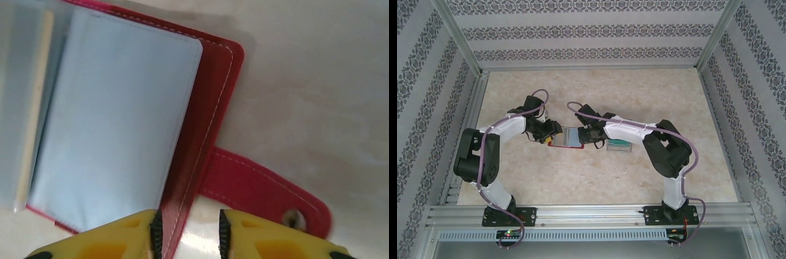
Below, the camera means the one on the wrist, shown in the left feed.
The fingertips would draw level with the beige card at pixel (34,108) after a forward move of 4.1 centimeters.
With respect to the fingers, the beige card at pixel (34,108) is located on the left.
